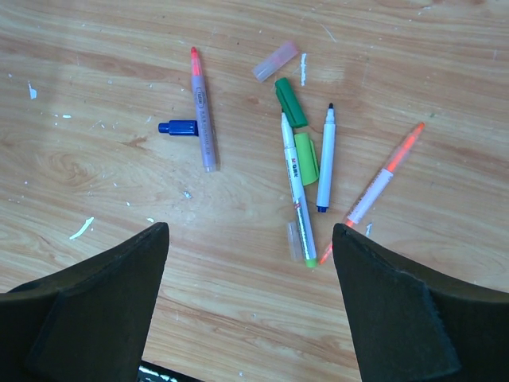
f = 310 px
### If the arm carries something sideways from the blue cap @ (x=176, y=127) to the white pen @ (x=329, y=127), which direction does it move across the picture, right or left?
right

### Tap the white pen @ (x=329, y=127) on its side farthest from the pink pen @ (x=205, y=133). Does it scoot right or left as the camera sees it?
left

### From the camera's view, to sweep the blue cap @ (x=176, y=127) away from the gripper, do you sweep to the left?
yes

